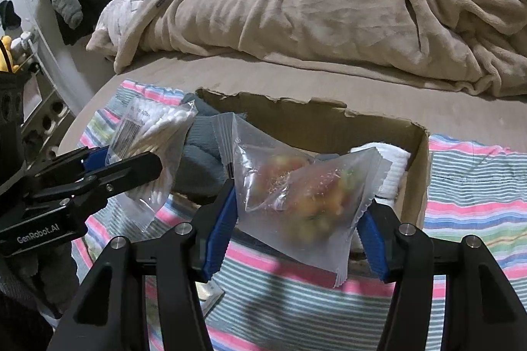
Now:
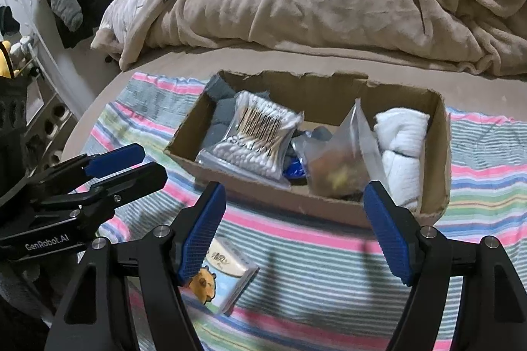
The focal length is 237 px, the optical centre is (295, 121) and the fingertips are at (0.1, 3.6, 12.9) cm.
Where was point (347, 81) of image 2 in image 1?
[325, 108]
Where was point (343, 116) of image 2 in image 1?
[319, 146]
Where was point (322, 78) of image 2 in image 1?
[299, 104]
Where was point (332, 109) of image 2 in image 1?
[310, 135]
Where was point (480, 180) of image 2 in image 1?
[464, 218]
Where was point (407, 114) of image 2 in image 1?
[385, 151]
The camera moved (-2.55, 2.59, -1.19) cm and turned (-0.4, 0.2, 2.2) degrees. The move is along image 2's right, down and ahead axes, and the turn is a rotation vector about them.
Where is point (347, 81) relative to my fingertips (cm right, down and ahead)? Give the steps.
In image 1: (325, 108)
Lens distortion: too large to triangulate
Depth by eye ≈ 22.7 cm
Right of the camera ≈ 5.2 cm
Down from the camera ≈ -4.0 cm
Offset = (right, down, depth) - fingertips = (5.2, -4.0, 22.7) - (0.1, 3.6, 12.9) = (5.1, -7.6, 9.8) cm
Between the fingers? no
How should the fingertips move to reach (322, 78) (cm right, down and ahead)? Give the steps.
In image 1: (299, 104)
Lens distortion: small
Without the rotation = (299, 104) rotated by (0.4, -0.2, -2.2) degrees = (297, 102)
Parallax in x = 297 - 322 = -25 px
Pixels from centre = 297 - 295 = 2 px
Depth = (focal length × move right - pixels from centre × move ahead) / parallax = (237 × (-2.55) - 2 × (-1.19)) / (-25) = (-604.35 - (-2.38)) / (-25) = -601.97 / (-25) = 24.1 cm
Right of the camera ≈ 2.9 cm
Down from the camera ≈ -4.4 cm
Offset = (right, down, depth) - fingertips = (2.9, -4.4, 24.1) - (0.1, 3.6, 12.9) = (2.8, -8.0, 11.2) cm
Between the fingers? no
